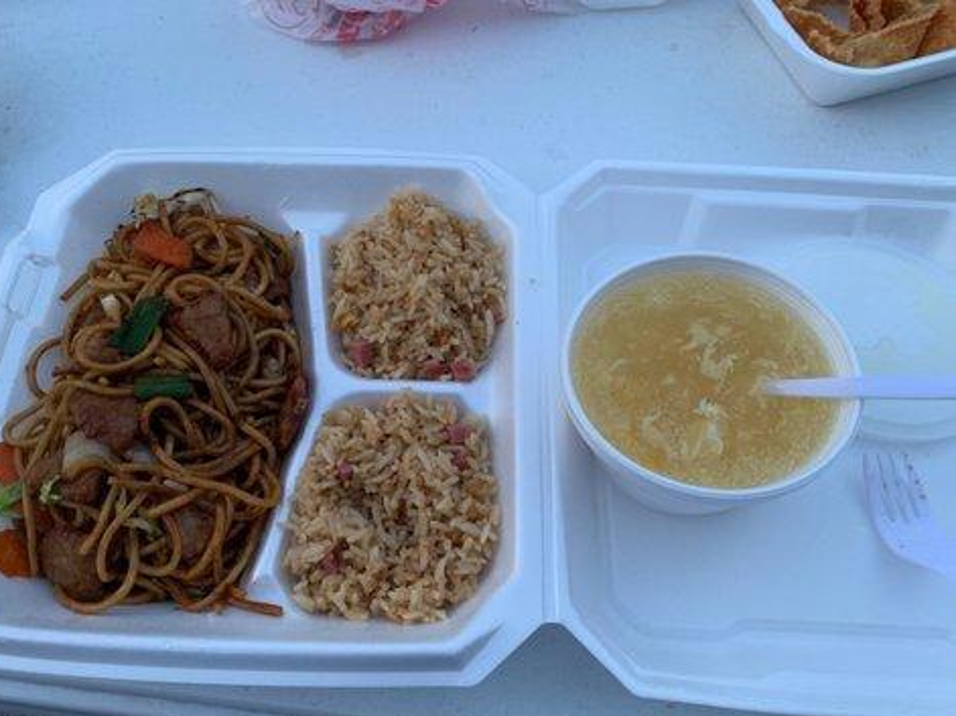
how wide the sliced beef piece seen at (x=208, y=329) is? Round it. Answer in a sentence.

The real-world width of the sliced beef piece seen at (x=208, y=329) is close to 2 cm.

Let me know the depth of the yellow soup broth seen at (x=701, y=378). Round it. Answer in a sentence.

The image puts the yellow soup broth seen at (x=701, y=378) at a depth of 44 cm.

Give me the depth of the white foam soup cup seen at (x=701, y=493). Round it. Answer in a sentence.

Judging by eye, the white foam soup cup seen at (x=701, y=493) is 41 cm from the camera.

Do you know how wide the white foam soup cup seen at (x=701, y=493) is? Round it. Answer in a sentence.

To fit around the white foam soup cup seen at (x=701, y=493), the fingers should spread 10 cm.

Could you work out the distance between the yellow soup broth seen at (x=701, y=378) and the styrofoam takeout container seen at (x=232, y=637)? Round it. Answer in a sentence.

The 3D distance between the yellow soup broth seen at (x=701, y=378) and the styrofoam takeout container seen at (x=232, y=637) comes to 19 cm.

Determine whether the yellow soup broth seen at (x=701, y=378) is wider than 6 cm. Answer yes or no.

Yes.

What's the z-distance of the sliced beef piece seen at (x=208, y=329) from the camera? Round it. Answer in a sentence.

Judging by eye, the sliced beef piece seen at (x=208, y=329) is 49 cm from the camera.

